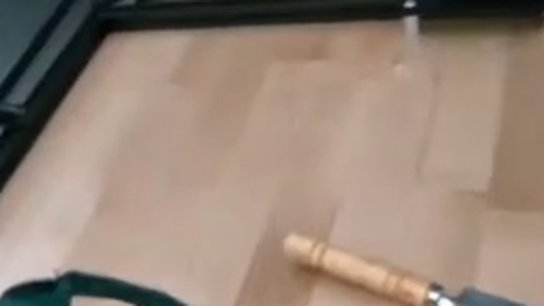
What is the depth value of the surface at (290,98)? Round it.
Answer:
55 cm.
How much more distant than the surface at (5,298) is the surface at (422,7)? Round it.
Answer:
32 cm.
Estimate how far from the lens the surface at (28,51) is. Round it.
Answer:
249 cm.
